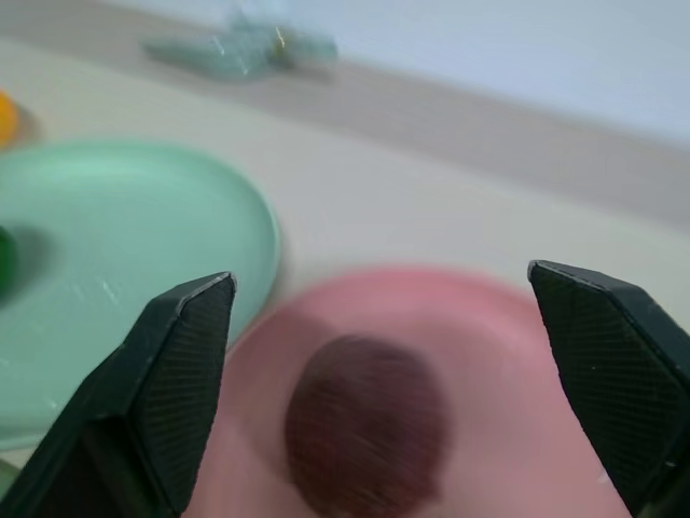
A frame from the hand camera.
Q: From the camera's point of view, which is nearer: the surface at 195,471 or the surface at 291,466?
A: surface at 195,471
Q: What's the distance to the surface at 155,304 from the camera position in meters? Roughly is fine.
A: 0.07
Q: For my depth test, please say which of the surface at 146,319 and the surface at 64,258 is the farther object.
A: surface at 64,258
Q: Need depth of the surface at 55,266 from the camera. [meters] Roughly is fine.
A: 0.21
